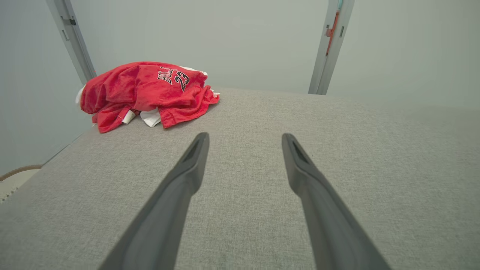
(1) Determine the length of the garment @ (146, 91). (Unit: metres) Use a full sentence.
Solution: Measured along its longest side, the garment @ (146, 91) is about 0.260 metres.
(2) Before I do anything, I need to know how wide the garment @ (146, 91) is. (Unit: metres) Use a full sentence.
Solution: To grasp the garment @ (146, 91), the gripper must open about 0.120 metres.
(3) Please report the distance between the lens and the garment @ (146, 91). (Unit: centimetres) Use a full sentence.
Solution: The estimated depth of the garment @ (146, 91) from the camera is 30.6 centimetres.
